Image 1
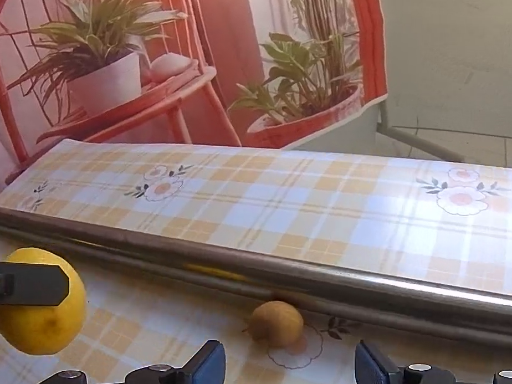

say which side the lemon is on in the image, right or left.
Left
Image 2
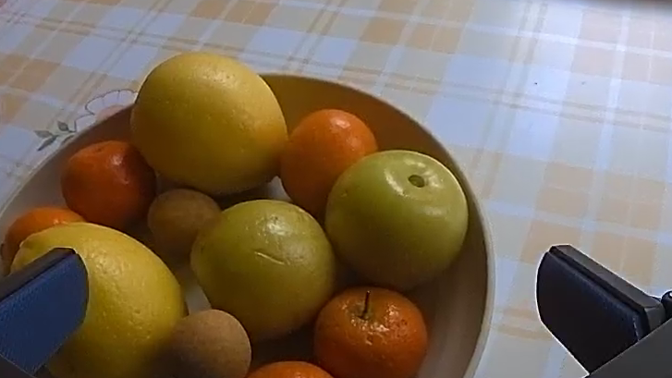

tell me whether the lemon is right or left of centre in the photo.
Left
